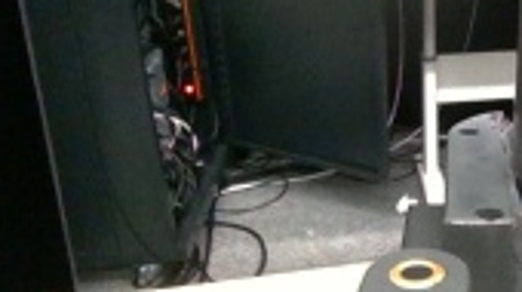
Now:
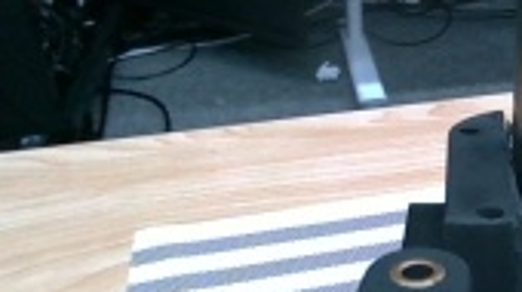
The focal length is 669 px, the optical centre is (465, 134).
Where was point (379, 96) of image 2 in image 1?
hidden
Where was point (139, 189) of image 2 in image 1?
out of view
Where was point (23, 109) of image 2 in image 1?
[145, 240]
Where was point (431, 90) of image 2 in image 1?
hidden
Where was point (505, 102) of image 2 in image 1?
out of view
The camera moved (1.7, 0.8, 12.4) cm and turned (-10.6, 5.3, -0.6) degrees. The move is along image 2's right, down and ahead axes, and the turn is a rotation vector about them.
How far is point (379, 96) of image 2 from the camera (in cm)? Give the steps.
In image 1: hidden, so can't triangulate
Estimated depth ≈ 160.4 cm
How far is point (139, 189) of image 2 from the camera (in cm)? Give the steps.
In image 1: out of view, so can't triangulate
Estimated depth ≈ 37.0 cm
